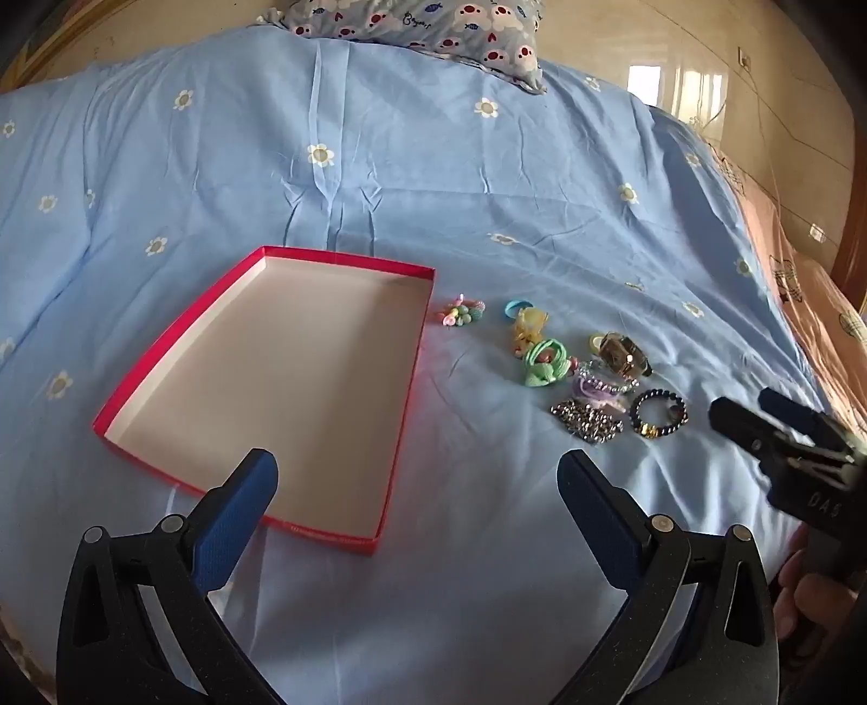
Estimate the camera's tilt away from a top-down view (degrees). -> 52°
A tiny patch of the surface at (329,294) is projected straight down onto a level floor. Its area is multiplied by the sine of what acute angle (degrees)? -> 83°
